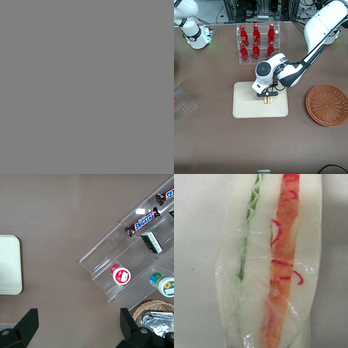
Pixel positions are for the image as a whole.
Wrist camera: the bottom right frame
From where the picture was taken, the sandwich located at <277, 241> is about 14 centimetres away.
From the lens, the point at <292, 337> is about 13 centimetres away.
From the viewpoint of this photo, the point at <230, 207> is 16 centimetres away.
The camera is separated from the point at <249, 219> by 15 centimetres.
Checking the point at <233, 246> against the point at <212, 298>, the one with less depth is the point at <233, 246>.
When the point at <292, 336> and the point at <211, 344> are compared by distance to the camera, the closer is the point at <292, 336>.
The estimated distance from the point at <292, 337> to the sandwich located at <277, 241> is 4 centimetres.
